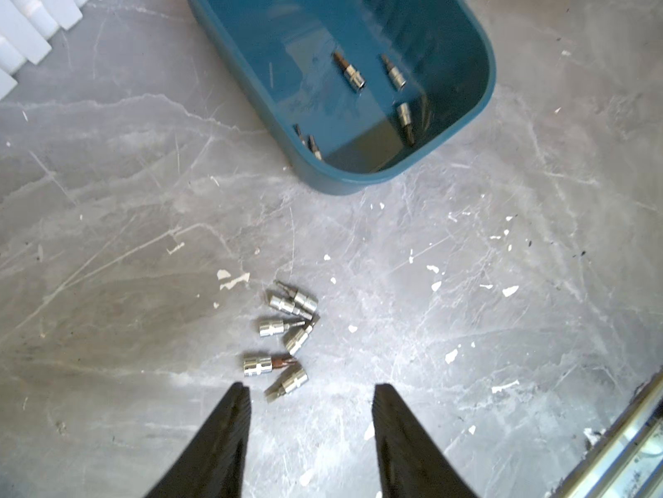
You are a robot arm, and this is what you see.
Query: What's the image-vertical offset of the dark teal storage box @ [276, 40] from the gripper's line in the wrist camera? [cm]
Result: up by 12.5 centimetres
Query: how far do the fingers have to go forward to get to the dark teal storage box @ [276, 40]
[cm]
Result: 22.7 centimetres
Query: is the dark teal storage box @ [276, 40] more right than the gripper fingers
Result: no
